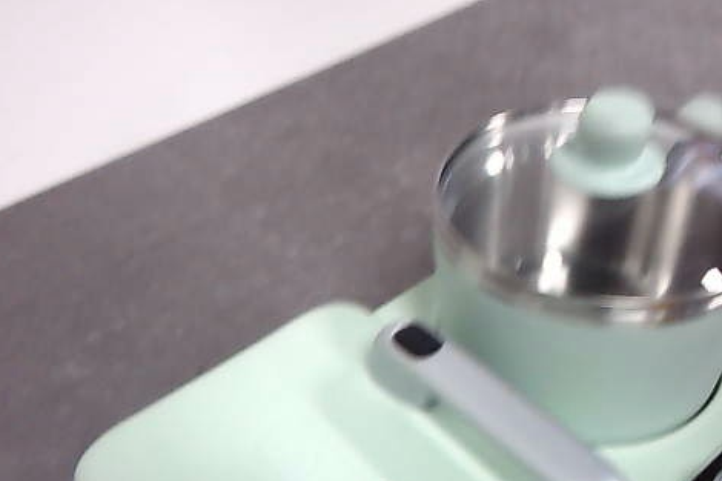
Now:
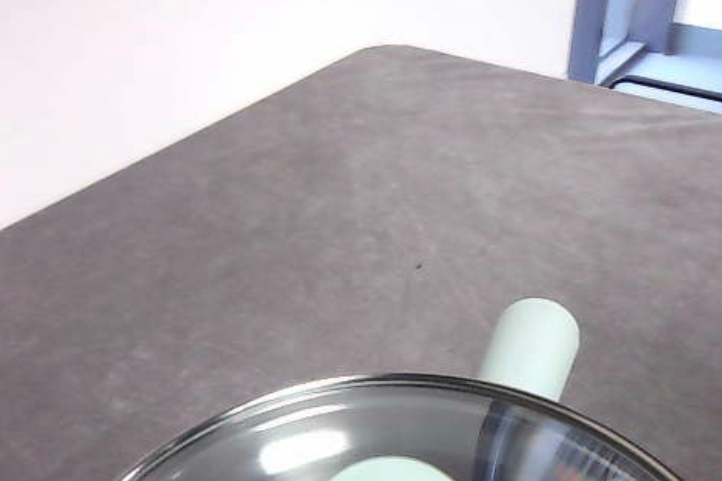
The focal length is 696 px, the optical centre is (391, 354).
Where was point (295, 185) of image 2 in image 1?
[529, 53]
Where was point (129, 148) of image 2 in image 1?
[406, 17]
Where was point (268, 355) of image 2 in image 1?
hidden
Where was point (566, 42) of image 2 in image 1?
out of view
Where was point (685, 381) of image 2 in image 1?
out of view
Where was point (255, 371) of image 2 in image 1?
hidden
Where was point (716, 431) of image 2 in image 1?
out of view
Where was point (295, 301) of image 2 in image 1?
hidden
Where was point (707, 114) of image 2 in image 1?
out of view
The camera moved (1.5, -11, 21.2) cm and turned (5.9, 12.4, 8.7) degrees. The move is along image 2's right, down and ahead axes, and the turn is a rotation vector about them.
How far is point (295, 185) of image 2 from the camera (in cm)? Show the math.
Same point in image 1: (529, 53)
Lens distortion: small
Without the rotation = (529, 53) rotated by (-5.9, -12.4, -8.7) degrees = (335, 133)
Parallax in y = 133 − 185 = -52 px
Pixels from centre = 133 − 354 = -221 px
Depth = (focal length × move down − pixels from centre × move ahead) ÷ parallax = (696 × (-11) − (-221) × 21.2) ÷ (-52) = (-7656 − (-4685.2)) ÷ (-52) = -2970.8 ÷ (-52) = 57.1 cm
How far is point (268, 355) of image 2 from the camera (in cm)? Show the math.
Same point in image 1: hidden, so can't triangulate
Depth ≈ 42.5 cm
